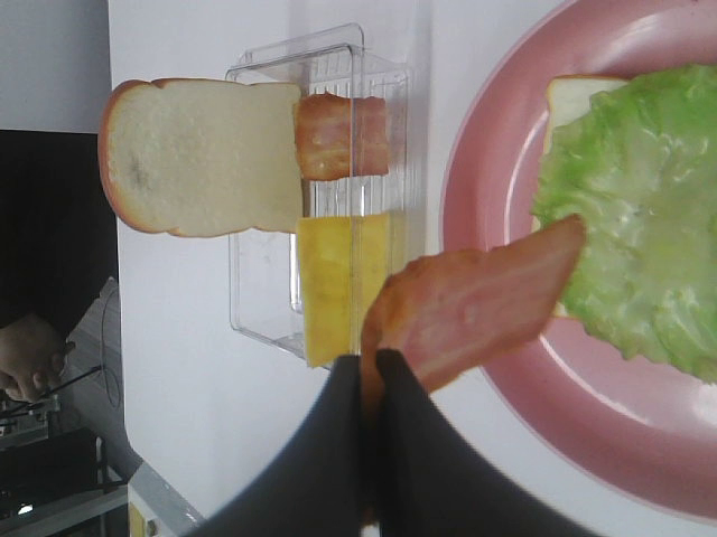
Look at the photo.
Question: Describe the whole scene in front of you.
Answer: A dark gripper holds a slice of what looks like bacon or ham over a white surface, next to a pink plate with bread and lettuce on it. To the left is a clear plastic container with a slice of bread, another piece of bacon and a yellow cheese-like slice. At the far left edge, beyond the white surface, there is a dark area with part of a hand visible.

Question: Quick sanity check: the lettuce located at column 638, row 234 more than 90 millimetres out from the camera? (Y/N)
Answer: Y

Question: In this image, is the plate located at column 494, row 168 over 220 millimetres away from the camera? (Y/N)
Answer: Y

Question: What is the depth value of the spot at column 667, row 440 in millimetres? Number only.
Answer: 242

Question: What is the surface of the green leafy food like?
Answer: It is ruffled and crinkly.

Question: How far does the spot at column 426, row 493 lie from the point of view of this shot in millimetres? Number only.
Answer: 69

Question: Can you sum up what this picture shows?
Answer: It shows sandwich ingredients on a white surface, with a gripper holding a slice of meat beside a pink plate of bread and lettuce.

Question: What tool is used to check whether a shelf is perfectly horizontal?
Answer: A spirit level

